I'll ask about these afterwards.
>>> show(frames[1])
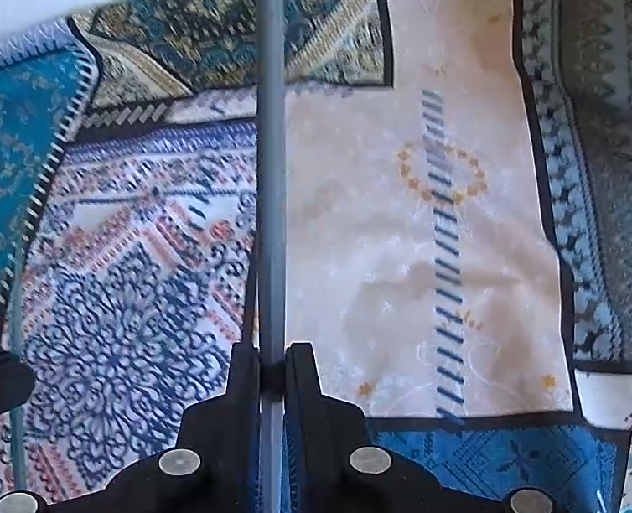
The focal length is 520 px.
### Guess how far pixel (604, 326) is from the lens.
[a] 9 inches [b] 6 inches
a

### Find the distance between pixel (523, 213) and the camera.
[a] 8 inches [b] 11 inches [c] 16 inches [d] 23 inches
b

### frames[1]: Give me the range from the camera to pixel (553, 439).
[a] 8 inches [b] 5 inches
a

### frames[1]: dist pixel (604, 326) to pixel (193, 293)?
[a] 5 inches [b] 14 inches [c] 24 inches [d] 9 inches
d

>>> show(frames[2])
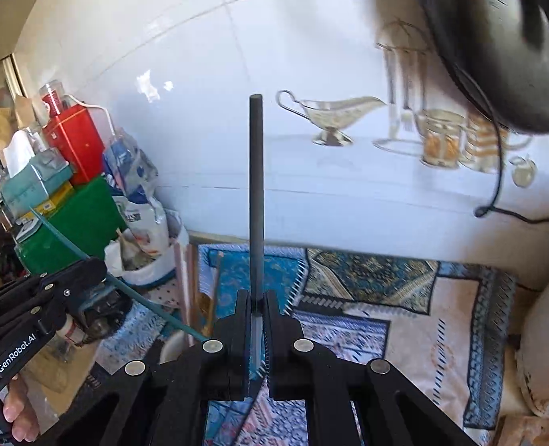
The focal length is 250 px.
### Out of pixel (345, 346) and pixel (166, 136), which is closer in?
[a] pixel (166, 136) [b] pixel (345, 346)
b

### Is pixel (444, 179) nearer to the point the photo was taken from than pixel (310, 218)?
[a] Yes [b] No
a

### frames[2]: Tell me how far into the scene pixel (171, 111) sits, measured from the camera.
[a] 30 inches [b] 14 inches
b

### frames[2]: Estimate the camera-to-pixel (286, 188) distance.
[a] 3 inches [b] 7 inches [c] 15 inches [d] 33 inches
c

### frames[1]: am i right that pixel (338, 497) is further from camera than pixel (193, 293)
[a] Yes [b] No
b

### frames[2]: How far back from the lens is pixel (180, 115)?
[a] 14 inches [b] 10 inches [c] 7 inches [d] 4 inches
a

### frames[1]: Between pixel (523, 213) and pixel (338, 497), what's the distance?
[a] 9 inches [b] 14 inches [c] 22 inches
a

